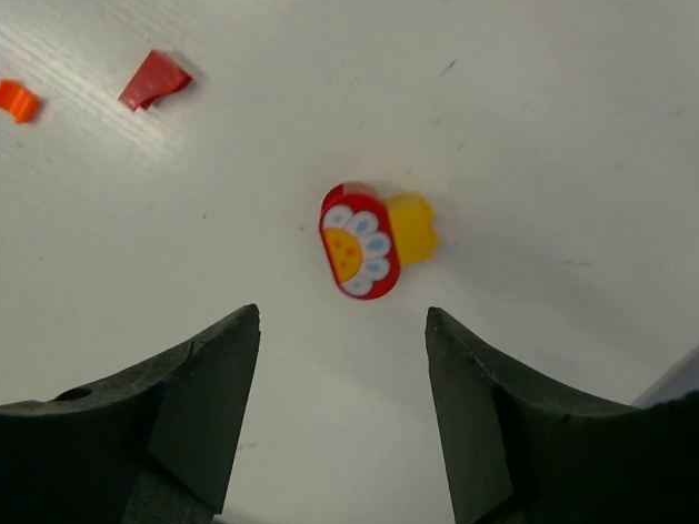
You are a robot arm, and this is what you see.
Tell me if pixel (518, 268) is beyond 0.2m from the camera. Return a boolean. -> True
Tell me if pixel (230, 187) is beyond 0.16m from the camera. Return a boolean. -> True
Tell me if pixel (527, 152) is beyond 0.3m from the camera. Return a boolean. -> False
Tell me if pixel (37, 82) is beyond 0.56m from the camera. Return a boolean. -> False
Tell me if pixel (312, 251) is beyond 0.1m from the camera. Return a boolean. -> True
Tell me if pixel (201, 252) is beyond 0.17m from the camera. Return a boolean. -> True
